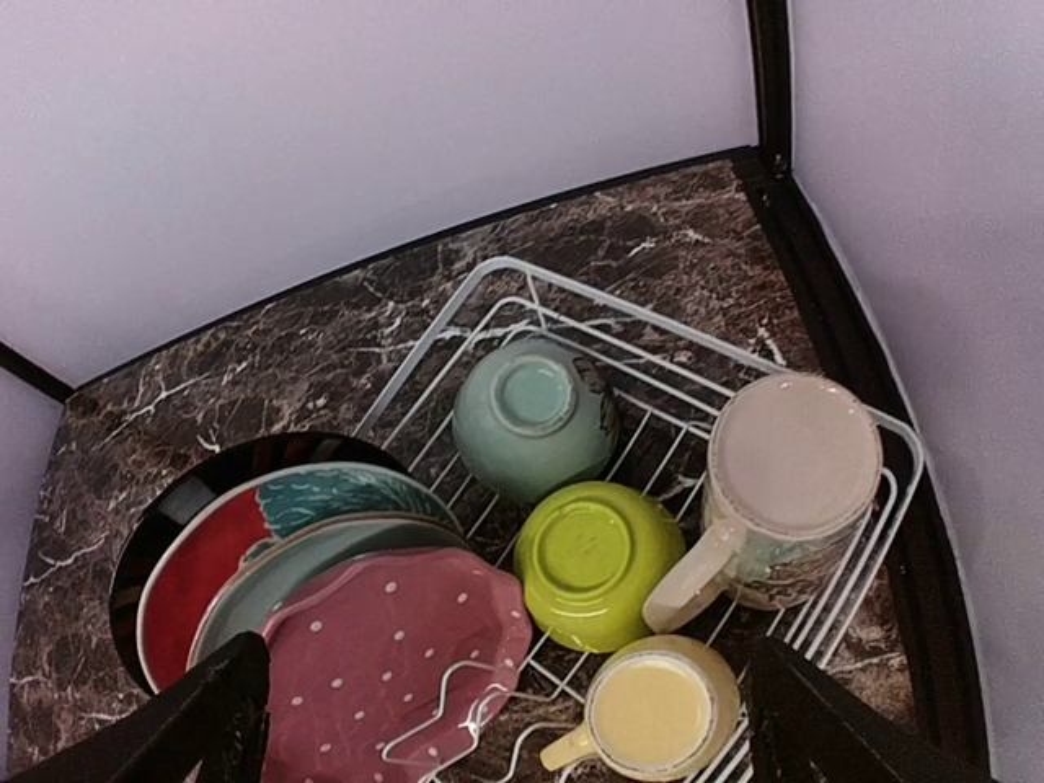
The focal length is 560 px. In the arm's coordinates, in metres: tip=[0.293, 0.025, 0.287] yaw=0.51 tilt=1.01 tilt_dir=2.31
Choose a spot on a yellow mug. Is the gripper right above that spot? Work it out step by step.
Yellow mug: at (661, 710)
Where the gripper would land: (630, 677)
Offset right in the picture ≈ 0.013 m
Offset up in the picture ≈ -0.016 m
Picture right, in the arm's axes = (cos(yaw), sin(yaw)) = (cos(0.51), sin(0.51)) = (0.873, 0.488)
Picture up, in the arm's axes = (-sin(yaw), cos(yaw)) = (-0.488, 0.873)
Move = offset right * picture right + offset up * picture up = 0.013 * (0.873, 0.488) + (-0.016) * (-0.488, 0.873) = (0.019, -0.008) m
New position = tip + move = (0.293, 0.025) + (0.019, -0.008) = (0.312, 0.017) m
Length of the move = sqrt(0.019^2 + (-0.008)^2) = 0.021 m
Lined up (within 0.02 m)? 0.021 >= 0.02, so no
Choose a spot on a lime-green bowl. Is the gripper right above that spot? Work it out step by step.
Lime-green bowl: at (599, 542)
Where the gripper would land: (630, 677)
Offset right in the picture ≈ -0.022 m
Offset up in the picture ≈ 0.079 m
Picture right, in the arm's axes = (cos(yaw), sin(yaw)) = (cos(0.51), sin(0.51)) = (0.873, 0.488)
Picture up, in the arm's axes = (-sin(yaw), cos(yaw)) = (-0.488, 0.873)
Move = offset right * picture right + offset up * picture up = -0.022 * (0.873, 0.488) + 0.079 * (-0.488, 0.873) = (-0.058, 0.058) m
New position = tip + move = (0.293, 0.025) + (-0.058, 0.058) = (0.235, 0.083) m
Length of the move = sqrt((-0.058)^2 + 0.058^2) = 0.082 m
Lined up (within 0.02 m)? 0.082 >= 0.02, so no
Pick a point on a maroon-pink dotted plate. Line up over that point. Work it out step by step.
Maroon-pink dotted plate: at (364, 643)
Where the gripper would land: (630, 677)
Offset right in the picture ≈ -0.137 m
Offset up in the picture ≈ 0.017 m
Picture right, in the arm's axes = (cos(yaw), sin(yaw)) = (cos(0.51), sin(0.51)) = (0.873, 0.488)
Picture up, in the arm's axes = (-sin(yaw), cos(yaw)) = (-0.488, 0.873)
Move = offset right * picture right + offset up * picture up = -0.137 * (0.873, 0.488) + 0.017 * (-0.488, 0.873) = (-0.128, -0.052) m
New position = tip + move = (0.293, 0.025) + (-0.128, -0.052) = (0.165, -0.027) m
Length of the move = sqrt((-0.128)^2 + (-0.052)^2) = 0.138 m
Lined up before moving (within 0.02 m)? 0.138 >= 0.02, so no
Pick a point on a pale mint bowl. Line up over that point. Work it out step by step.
Pale mint bowl: at (534, 411)
Where the gripper would land: (630, 677)
Offset right in the picture ≈ -0.054 m
Offset up in the picture ≈ 0.160 m
Picture right, in the arm's axes = (cos(yaw), sin(yaw)) = (cos(0.51), sin(0.51)) = (0.873, 0.488)
Picture up, in the arm's axes = (-sin(yaw), cos(yaw)) = (-0.488, 0.873)
Move = offset right * picture right + offset up * picture up = -0.054 * (0.873, 0.488) + 0.160 * (-0.488, 0.873) = (-0.125, 0.113) m
New position = tip + move = (0.293, 0.025) + (-0.125, 0.113) = (0.168, 0.138) m
Length of the move = sqrt((-0.125)^2 + 0.113^2) = 0.169 m
Lined up before moving (within 0.02 m)? 0.169 >= 0.02, so no
